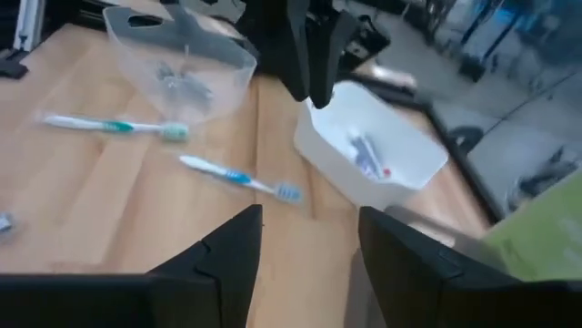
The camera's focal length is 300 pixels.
> left or right to line up w/ the blue toothbrush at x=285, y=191? Tell me briefly.
Looks like left.
> left or right to line up w/ the white bin at x=411, y=154? Tell me briefly.
Looks like right.
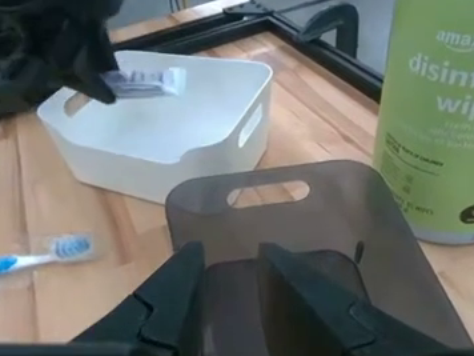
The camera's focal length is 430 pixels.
> left or right to line up w/ the white bin at x=143, y=143? Tell me briefly.
Looks like left.
> left or right to line up w/ the toothbrush at x=72, y=250? Tell me briefly.
Looks like left.
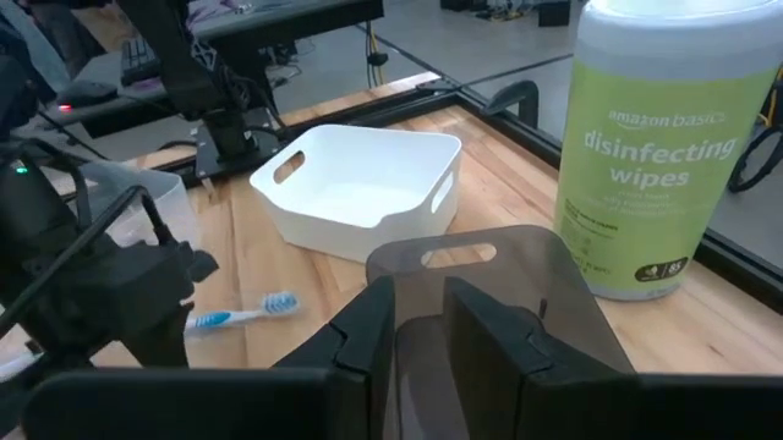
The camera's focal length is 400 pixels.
> left or right to line up w/ the white bin at x=365, y=197? Tell me briefly.
Looks like left.
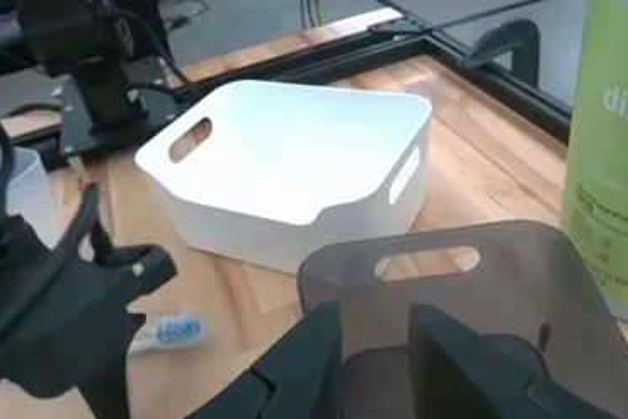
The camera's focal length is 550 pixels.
> left or right to line up w/ the white bin at x=300, y=181? Tell me briefly.
Looks like left.
